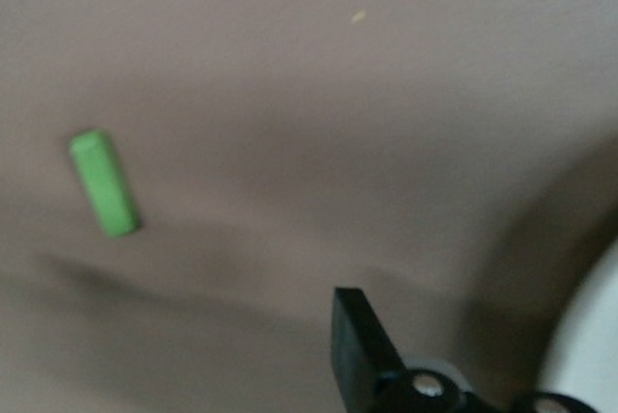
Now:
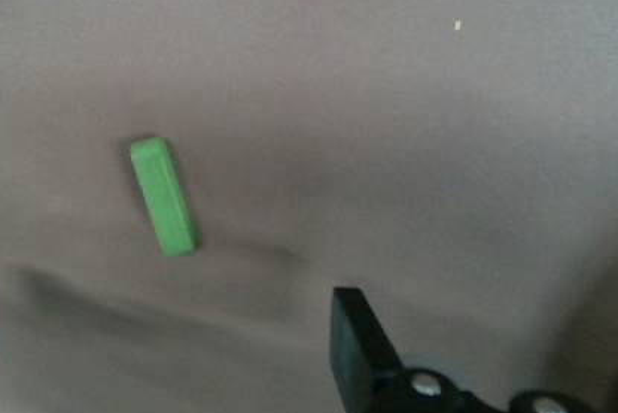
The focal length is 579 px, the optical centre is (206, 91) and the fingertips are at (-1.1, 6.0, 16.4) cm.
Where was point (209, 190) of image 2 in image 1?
[149, 176]
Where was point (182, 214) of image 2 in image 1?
[122, 199]
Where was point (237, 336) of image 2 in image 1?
[182, 306]
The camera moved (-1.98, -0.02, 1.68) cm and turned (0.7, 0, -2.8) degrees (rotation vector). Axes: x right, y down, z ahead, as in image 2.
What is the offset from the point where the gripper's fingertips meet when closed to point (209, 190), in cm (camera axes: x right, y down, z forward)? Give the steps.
Match in image 1: (149, 176)
Lens distortion: small
Without the rotation = (149, 176) rotated by (-0.7, 0, 2.8) degrees = (145, 180)
Shift in x = 145 - 209 = -64 px
Pixels from centre = 145 - 206 = -61 px
Depth = (focal length * move right - pixels from centre * move ahead) / shift = (579 * (-1.98) - (-61) * 1.68) / (-64) = (-1146.42 - (-102.48)) / (-64) = -1043.94 / (-64) = 16.3 cm
Right of the camera = (x - centre x) * depth / focal length = (209 - 206) * 16.3 / 579 = 0.1 cm
Down from the camera = (y - centre y) * depth / focal length = (190 - 91) * 16.3 / 579 = 2.8 cm
Offset = (right, down, depth) - fingertips = (0.1, 2.8, 16.3) - (-1.1, 6.0, 16.4) = (1.2, -3.2, -0.1) cm
Is that point where the fingertips would close? no
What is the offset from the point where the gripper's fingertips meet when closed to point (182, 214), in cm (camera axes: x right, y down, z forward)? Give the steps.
Match in image 1: (122, 199)
Lens distortion: small
Without the rotation = (122, 199) rotated by (-0.7, 0, 2.8) degrees = (116, 202)
Shift in x = 116 - 182 = -66 px
Pixels from centre = 116 - 206 = -90 px
Depth = (focal length * move right - pixels from centre * move ahead) / shift = (579 * (-1.98) - (-90) * 1.68) / (-66) = (-1146.42 - (-151.2)) / (-66) = -995.22 / (-66) = 15.1 cm
Right of the camera = (x - centre x) * depth / focal length = (182 - 206) * 15.1 / 579 = -0.6 cm
Down from the camera = (y - centre y) * depth / focal length = (214 - 91) * 15.1 / 579 = 3.2 cm
Offset = (right, down, depth) - fingertips = (-0.6, 3.2, 15.1) - (-1.1, 6.0, 16.4) = (0.5, -2.8, -1.3) cm
Is that point where the fingertips would close? no
